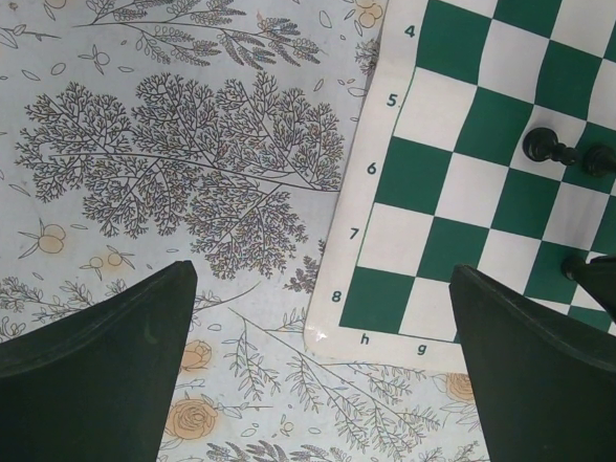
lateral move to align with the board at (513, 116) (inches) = right: 4.1
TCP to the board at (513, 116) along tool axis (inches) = 4.8
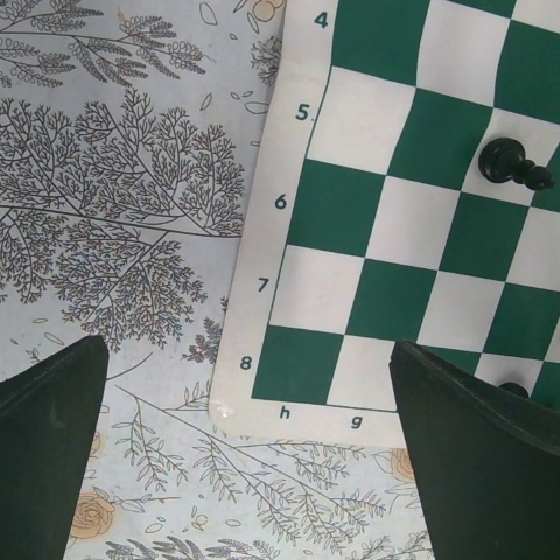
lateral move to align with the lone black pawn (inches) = right: 4.3
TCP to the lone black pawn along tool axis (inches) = 3.6
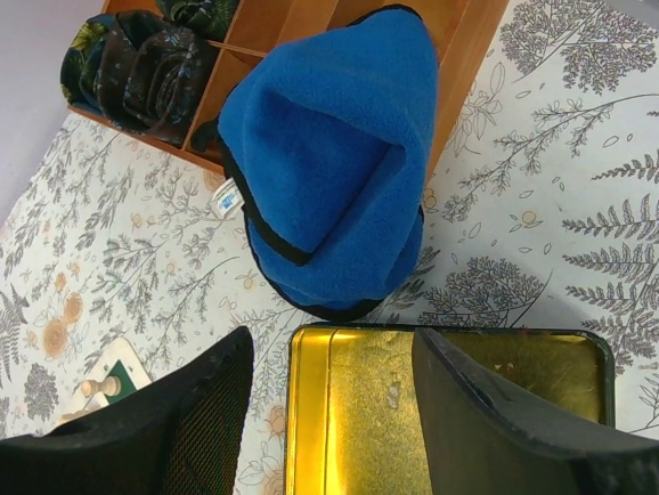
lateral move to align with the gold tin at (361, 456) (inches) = right: 0.7
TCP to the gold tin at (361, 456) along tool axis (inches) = 1.4
